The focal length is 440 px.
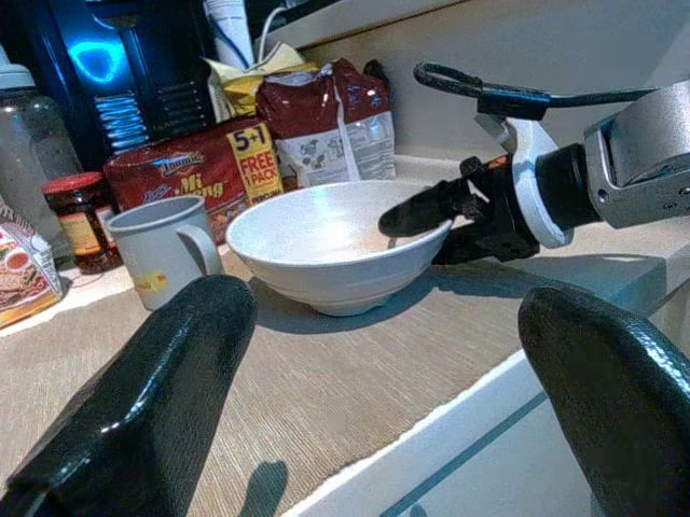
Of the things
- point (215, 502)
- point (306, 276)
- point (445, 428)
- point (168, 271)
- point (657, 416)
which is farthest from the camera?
point (168, 271)

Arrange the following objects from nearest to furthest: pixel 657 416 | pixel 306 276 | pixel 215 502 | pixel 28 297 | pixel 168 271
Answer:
pixel 657 416
pixel 215 502
pixel 306 276
pixel 168 271
pixel 28 297

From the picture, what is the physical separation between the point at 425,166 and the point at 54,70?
47.0 centimetres

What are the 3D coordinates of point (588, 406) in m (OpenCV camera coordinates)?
(0.043, 0.027, 0.078)

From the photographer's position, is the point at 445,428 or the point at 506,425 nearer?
the point at 445,428

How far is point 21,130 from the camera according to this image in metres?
0.461

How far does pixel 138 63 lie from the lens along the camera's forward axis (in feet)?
1.919

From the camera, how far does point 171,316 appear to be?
0.247ft

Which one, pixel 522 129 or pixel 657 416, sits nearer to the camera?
pixel 657 416

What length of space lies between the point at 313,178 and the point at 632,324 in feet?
1.515

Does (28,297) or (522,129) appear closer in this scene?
(522,129)

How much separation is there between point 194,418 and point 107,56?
2.093 ft

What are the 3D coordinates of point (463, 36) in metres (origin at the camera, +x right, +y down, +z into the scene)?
(0.114, -0.221, 0.432)

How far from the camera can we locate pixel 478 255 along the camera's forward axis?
284 mm

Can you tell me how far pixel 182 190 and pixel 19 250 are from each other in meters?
0.153

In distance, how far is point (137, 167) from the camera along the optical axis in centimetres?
43.3

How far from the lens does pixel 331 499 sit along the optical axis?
0.185 m

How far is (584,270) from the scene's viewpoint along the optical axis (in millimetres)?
299

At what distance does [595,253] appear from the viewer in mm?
315

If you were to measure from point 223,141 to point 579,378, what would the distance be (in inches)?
17.76

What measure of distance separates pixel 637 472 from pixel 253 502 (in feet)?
0.533

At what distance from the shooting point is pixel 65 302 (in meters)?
0.418

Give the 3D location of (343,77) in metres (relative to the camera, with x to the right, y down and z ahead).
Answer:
(-0.006, -0.214, 0.515)
